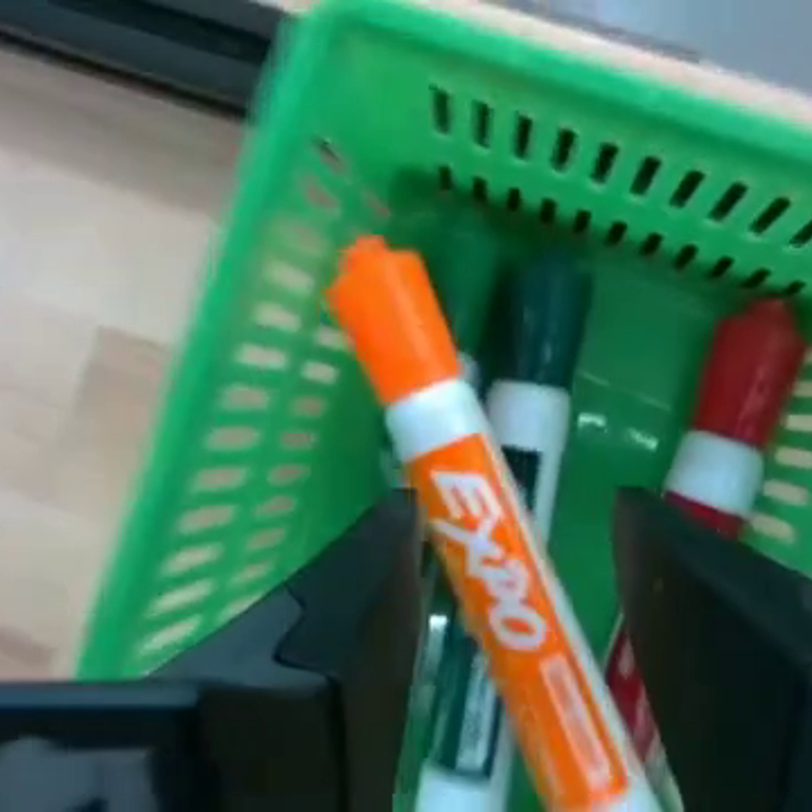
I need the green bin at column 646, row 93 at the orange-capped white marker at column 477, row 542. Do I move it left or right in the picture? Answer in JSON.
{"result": "left"}
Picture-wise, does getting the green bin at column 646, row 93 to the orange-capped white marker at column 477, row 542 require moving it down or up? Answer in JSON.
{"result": "down"}
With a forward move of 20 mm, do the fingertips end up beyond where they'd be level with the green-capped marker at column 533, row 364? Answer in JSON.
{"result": false}
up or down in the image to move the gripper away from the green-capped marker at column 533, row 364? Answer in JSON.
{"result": "down"}
